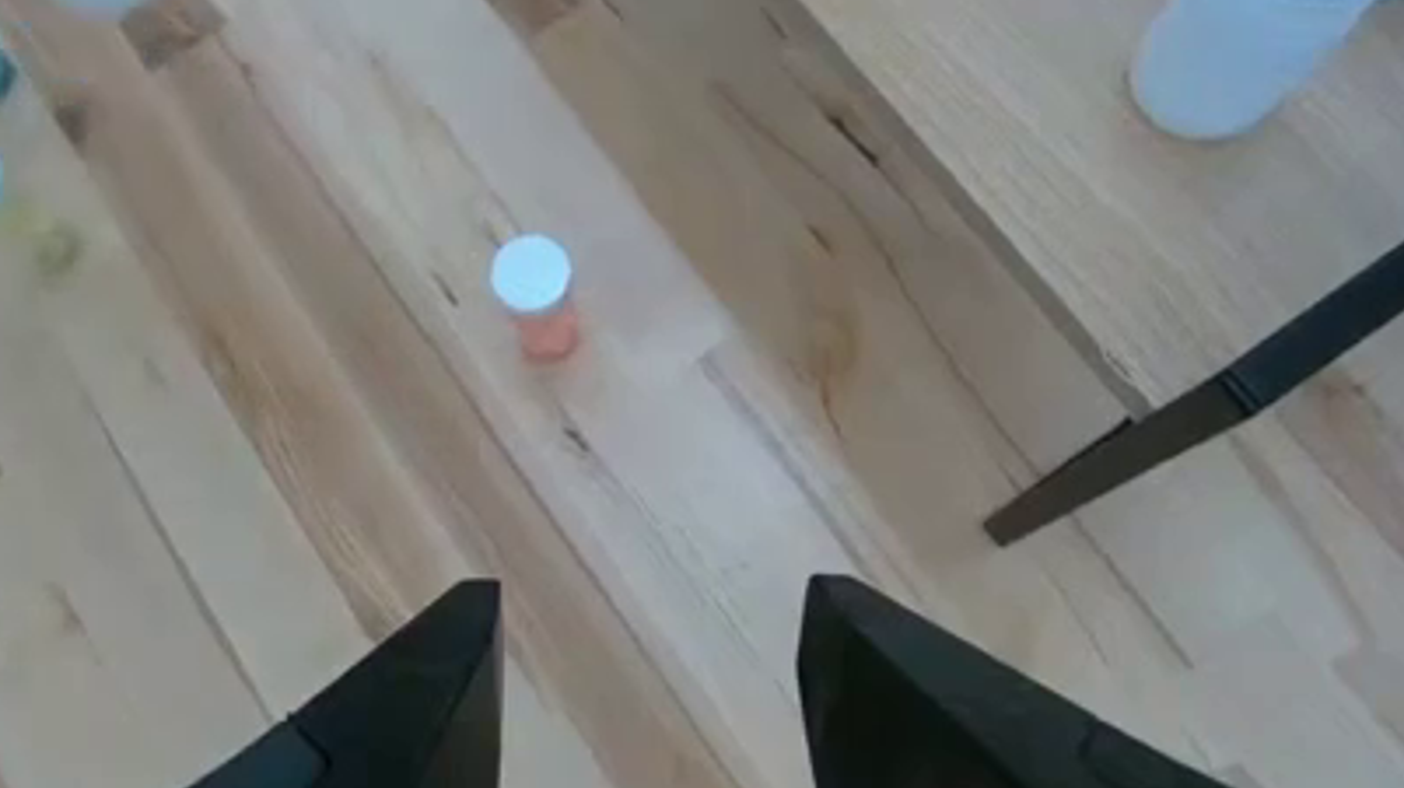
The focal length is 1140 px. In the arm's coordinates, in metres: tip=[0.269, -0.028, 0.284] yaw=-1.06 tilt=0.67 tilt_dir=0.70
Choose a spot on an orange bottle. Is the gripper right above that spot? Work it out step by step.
Orange bottle: at (537, 295)
Going straight down, the gripper lands at: (704, 738)
Offset right in the image ≈ -0.047 m
Offset up in the image ≈ 0.137 m
Image right, in the arm's axes = (cos(yaw), sin(yaw)) = (cos(-1.06), sin(-1.06)) = (0.489, -0.872)
Image up, in the arm's axes = (-sin(yaw), cos(yaw)) = (0.872, 0.489)
Move = offset right × image right + offset up × image up = -0.047 × (0.489, -0.872) + 0.137 × (0.872, 0.489) = (0.096, 0.108) m
New position = tip + move = (0.269, -0.028) + (0.096, 0.108) = (0.365, 0.080) m
Distance to move = √(0.096² + 0.108²) = 0.144 m
Lined up (within 0.02 m)? 0.144 ≥ 0.02, so no
